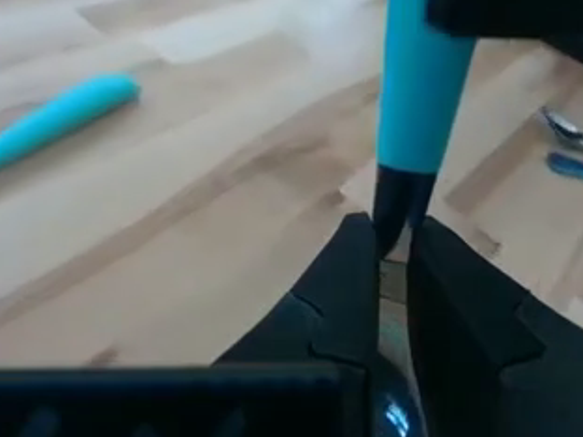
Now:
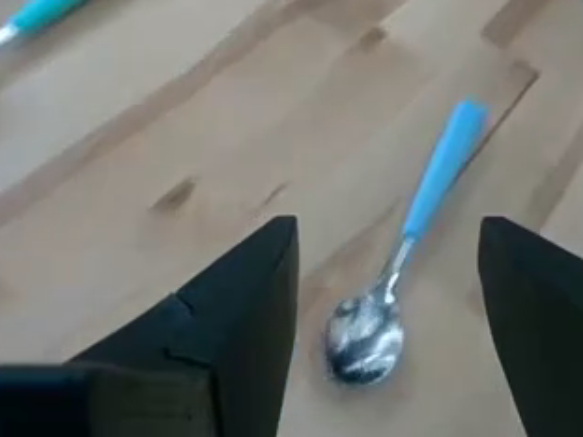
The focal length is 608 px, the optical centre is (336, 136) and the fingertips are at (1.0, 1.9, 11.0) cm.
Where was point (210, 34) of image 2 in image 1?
[163, 188]
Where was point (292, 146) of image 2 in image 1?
[235, 313]
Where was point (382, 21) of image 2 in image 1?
[342, 184]
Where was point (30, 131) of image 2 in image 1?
out of view
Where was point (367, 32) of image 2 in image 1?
[325, 194]
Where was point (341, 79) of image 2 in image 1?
[294, 241]
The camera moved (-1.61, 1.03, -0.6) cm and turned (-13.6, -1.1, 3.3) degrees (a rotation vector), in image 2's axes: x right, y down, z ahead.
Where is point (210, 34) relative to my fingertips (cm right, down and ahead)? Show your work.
Same point in image 1: (163, 188)
Lens distortion: small
Corrected for the turn = (163, 188) rotated by (13.6, 1.1, -3.3) degrees = (174, 53)
Parallax in x = 174 - 210 = -36 px
Pixels from centre = 174 - 336 = -162 px
Depth = (focal length × move right - pixels from centre × move ahead) / parallax = (608 × (-1.61) - (-162) × (-0.6)) / (-36) = (-978.88 - 97.2) / (-36) = -1076.08 / (-36) = 29.9 cm
Right of the camera = (x - centre x) × depth / focal length = (210 - 336) × 29.9 / 608 = -6.2 cm
Down from the camera = (y - centre y) × depth / focal length = (34 - 136) × 29.9 / 608 = -5.0 cm
Offset = (right, down, depth) - fingertips = (-6.2, -5.0, 29.9) - (1.0, 1.9, 11.0) = (-7.2, -6.9, 18.9) cm
Between the fingers? no
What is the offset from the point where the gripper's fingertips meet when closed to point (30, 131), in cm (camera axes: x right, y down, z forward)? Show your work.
Same point in image 1: out of view, so can't triangulate
Depth ≈ 25.1 cm
Right of the camera = (x - centre x) × depth / focal length = (30 - 336) × 25.1 / 608 = -12.6 cm
Down from the camera = (y - centre y) × depth / focal length = (131 - 136) × 25.1 / 608 = -0.2 cm
Offset = (right, down, depth) - fingertips = (-12.6, -0.2, 25.1) - (1.0, 1.9, 11.0) = (-13.6, -2.1, 14.1) cm
Between the fingers? no
